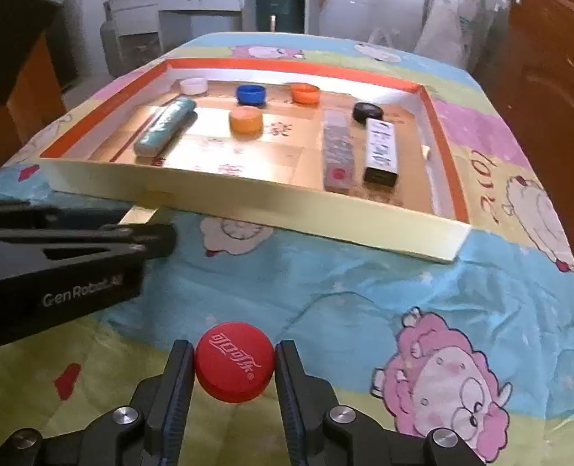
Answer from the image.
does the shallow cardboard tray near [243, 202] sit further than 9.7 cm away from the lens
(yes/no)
Yes
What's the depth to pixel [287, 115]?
Somewhere near 30.1 cm.
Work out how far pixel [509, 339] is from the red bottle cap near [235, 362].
I get 15.4 cm.
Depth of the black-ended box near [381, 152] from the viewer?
I'd say 24.7 cm.
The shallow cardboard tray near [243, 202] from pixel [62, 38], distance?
Somewhere around 294.3 cm.
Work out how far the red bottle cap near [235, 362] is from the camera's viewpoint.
Maybe 11.0 cm.
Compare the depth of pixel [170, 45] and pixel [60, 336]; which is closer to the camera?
Closer: pixel [60, 336]
